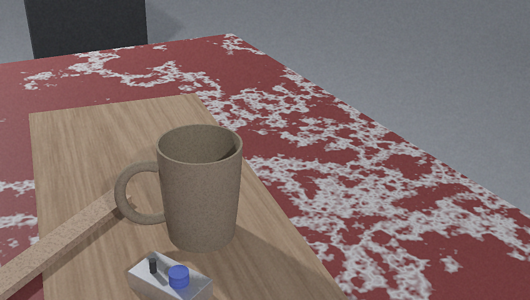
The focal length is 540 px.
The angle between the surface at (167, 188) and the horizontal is 87 deg.
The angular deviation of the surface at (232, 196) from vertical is 4 deg.
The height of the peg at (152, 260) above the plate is 12 mm.
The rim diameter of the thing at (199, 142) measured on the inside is 70 mm.
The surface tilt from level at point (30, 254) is 0 deg.
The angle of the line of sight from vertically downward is 61 deg.
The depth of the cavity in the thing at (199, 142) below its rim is 93 mm.
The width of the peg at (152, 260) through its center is 6 mm.
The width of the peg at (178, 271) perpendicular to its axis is 16 mm.
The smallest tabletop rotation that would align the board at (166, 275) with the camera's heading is 58 deg.
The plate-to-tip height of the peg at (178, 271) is 11 mm.
